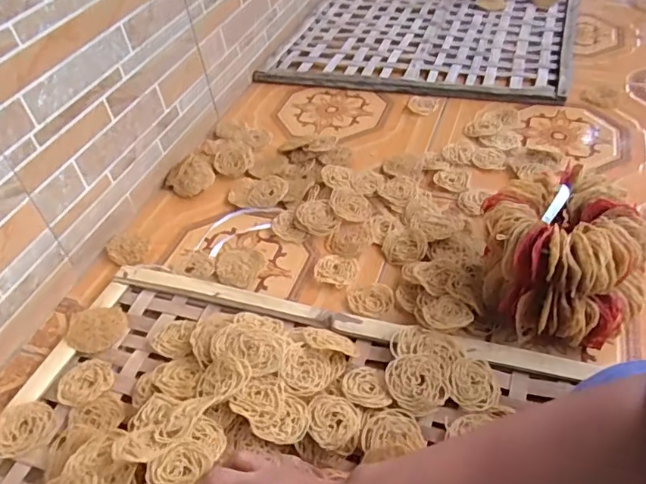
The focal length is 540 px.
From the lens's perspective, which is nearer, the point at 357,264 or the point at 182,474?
the point at 182,474

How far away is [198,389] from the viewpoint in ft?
1.809

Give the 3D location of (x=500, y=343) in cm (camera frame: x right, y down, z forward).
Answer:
(20.1, 11.5, 60.2)

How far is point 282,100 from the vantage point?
3.321ft

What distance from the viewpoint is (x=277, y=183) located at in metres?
0.813

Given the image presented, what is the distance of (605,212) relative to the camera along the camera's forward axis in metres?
0.555

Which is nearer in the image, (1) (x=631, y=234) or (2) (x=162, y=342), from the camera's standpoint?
(1) (x=631, y=234)

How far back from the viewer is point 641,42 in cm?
98.1

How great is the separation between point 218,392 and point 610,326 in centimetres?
40.1

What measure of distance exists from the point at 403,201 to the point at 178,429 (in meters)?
0.428

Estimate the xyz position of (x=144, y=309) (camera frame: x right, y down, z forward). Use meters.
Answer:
(-0.220, 0.084, 0.678)

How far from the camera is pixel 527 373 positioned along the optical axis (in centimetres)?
55.8

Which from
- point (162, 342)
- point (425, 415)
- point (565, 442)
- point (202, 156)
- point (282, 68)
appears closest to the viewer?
point (565, 442)

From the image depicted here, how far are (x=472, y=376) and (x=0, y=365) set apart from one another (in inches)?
20.69

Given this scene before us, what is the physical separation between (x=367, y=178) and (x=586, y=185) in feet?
1.039

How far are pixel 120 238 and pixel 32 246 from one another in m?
0.126

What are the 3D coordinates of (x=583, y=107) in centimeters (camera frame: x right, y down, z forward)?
(42.7, -22.2, 87.0)

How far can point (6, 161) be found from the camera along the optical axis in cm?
61.5

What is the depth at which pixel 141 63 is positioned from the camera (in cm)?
79.1

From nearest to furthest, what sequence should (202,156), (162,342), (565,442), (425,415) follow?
(565,442) < (425,415) < (162,342) < (202,156)

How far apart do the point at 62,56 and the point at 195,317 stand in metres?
0.352

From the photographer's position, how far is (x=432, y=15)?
3.754ft

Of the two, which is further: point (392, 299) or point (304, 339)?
point (392, 299)
